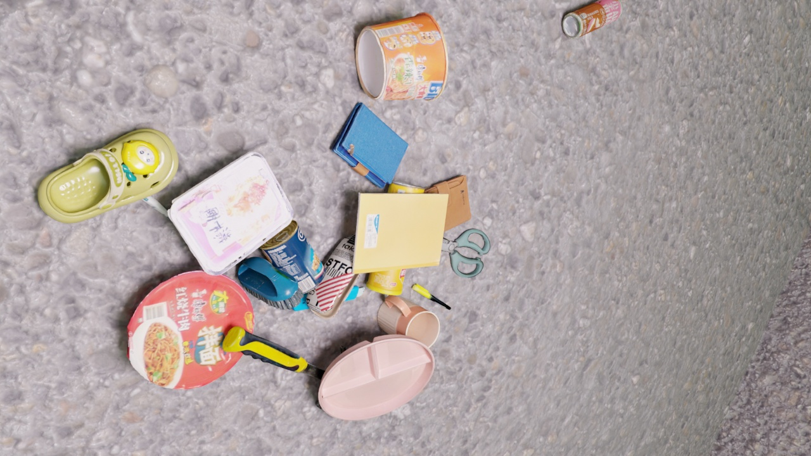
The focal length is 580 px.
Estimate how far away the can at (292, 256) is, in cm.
99.6
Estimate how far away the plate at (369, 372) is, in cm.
109.9
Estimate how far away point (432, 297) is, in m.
1.23
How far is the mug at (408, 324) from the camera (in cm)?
114.9
